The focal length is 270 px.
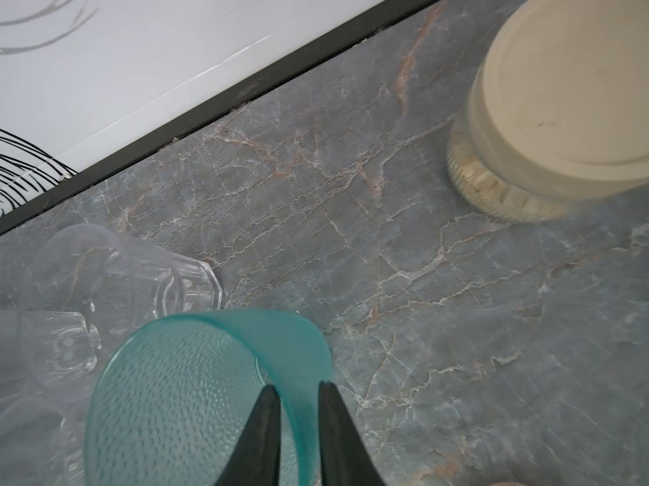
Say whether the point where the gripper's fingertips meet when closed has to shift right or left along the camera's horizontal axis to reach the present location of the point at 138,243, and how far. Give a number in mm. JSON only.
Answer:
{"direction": "left", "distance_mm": 159}

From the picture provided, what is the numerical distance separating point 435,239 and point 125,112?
0.975 ft

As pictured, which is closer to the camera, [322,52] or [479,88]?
[479,88]

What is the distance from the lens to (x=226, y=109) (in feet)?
0.80

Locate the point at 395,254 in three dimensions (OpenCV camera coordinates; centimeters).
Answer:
(4.6, 0.7, 18.7)

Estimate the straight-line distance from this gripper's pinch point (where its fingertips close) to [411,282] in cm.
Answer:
11.3

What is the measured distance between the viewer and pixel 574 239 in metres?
0.17

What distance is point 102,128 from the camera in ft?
0.84

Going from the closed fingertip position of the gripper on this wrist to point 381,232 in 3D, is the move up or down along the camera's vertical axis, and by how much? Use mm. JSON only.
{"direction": "up", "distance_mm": 56}

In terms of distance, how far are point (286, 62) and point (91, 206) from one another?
23.1cm

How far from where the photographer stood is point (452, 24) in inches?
7.88

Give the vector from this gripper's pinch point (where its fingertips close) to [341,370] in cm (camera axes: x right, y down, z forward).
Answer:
(2.1, 2.9, 9.0)

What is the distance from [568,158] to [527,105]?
0.02 meters

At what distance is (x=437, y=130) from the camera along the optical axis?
0.19 metres

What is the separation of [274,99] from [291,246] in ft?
0.38

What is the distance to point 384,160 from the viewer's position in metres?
0.20

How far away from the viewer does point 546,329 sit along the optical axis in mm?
166

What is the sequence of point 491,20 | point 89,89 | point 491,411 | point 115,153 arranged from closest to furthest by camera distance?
point 491,411 < point 491,20 < point 89,89 < point 115,153

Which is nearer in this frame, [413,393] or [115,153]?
[413,393]

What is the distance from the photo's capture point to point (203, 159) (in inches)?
9.03

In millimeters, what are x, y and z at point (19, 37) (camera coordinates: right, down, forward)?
(-214, -136, 169)

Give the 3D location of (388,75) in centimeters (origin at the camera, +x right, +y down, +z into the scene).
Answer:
(4.6, -11.5, 20.5)

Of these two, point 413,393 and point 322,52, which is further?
point 322,52

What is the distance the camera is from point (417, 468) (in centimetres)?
16.8

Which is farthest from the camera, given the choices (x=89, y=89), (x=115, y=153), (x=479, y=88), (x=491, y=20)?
(x=115, y=153)

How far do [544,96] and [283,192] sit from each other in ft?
0.50

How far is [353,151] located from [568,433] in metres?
0.20
